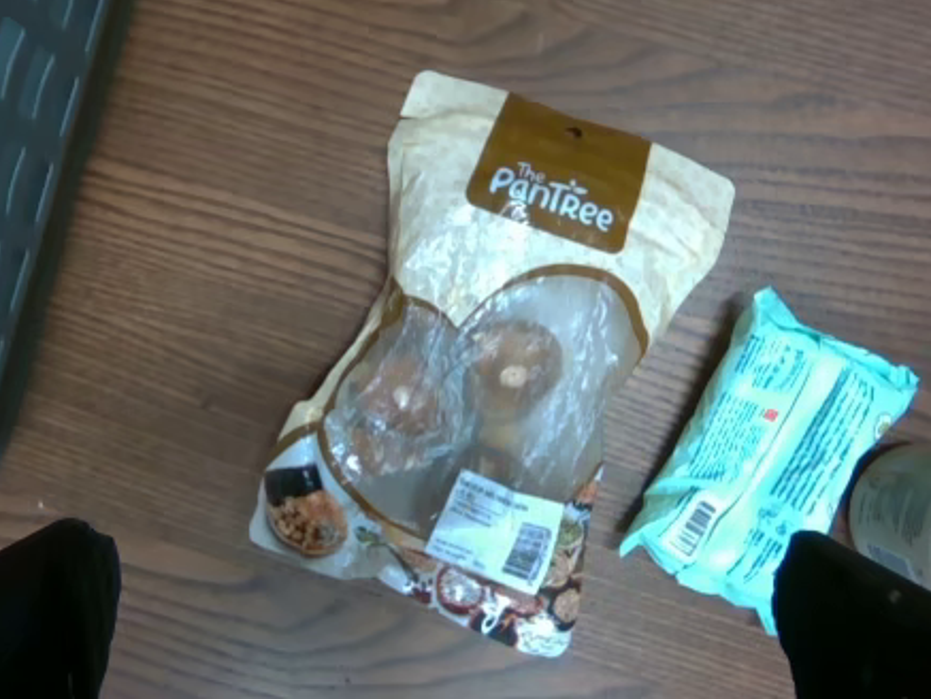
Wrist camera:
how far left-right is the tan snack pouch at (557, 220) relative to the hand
4.9 cm to the right
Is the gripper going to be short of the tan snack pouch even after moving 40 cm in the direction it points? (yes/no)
no
